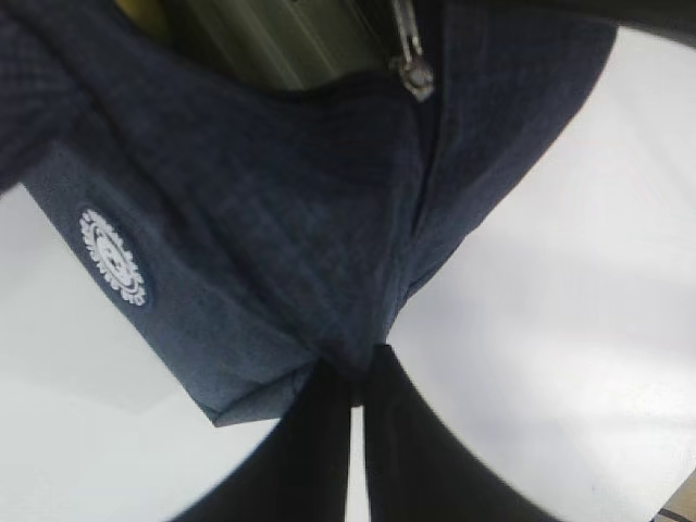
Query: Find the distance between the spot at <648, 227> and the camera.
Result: 0.329 m
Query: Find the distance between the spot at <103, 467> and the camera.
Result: 0.227 m
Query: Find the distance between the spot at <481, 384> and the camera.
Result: 0.280 m
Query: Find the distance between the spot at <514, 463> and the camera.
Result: 0.278 m
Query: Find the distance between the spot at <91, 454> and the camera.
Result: 0.227 m
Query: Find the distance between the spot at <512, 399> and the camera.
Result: 0.284 m
